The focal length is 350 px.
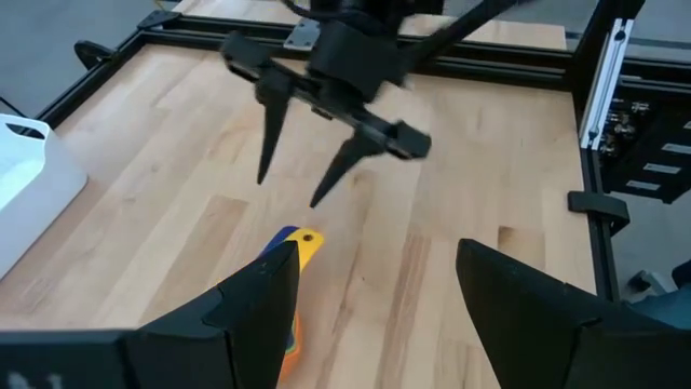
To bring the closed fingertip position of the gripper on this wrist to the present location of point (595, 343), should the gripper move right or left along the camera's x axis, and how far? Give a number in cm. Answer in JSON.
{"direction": "right", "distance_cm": 2.9}

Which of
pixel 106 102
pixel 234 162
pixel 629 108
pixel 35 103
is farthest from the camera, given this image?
pixel 35 103

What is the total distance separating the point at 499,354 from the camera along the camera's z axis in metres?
0.083

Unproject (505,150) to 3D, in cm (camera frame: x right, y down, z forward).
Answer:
(19.8, -5.9, 43.8)

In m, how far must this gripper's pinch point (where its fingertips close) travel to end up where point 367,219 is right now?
0.281

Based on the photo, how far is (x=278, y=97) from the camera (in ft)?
0.886

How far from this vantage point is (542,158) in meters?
0.428

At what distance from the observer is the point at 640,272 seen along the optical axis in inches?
44.60

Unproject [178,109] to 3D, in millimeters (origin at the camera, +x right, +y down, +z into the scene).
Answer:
(-255, -133, 523)

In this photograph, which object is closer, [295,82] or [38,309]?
[295,82]

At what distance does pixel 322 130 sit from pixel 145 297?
287 millimetres

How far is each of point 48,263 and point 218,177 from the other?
0.203m

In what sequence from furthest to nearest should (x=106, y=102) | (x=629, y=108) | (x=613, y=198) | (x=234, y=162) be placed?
(x=106, y=102)
(x=629, y=108)
(x=234, y=162)
(x=613, y=198)

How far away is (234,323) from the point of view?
60 mm

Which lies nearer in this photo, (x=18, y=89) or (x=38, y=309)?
(x=38, y=309)

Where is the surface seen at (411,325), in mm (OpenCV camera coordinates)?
(58, 117, 320)

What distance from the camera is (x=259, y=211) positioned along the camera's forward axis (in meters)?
0.406

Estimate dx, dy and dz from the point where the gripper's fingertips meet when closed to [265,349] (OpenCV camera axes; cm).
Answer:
(-2.8, 1.4, -3.4)

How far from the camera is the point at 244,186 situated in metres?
0.430

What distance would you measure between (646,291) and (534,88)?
1016mm

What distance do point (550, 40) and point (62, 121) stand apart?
0.779 m

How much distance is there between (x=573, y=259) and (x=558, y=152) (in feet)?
0.487

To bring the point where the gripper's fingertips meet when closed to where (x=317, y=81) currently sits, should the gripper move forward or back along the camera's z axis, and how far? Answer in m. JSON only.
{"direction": "forward", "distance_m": 0.169}

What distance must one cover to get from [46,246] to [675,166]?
85.2 cm

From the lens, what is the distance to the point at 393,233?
0.378 metres

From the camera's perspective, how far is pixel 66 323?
34.0 centimetres
